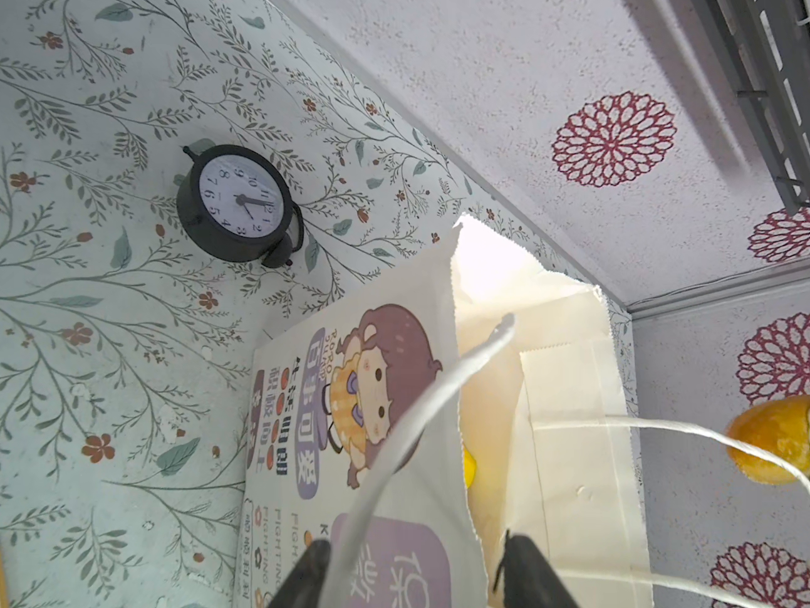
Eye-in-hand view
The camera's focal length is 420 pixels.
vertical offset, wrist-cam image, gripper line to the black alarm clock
Up by 0.3in.
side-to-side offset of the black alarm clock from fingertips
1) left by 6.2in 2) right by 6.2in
1
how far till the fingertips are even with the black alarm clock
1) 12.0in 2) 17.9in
1
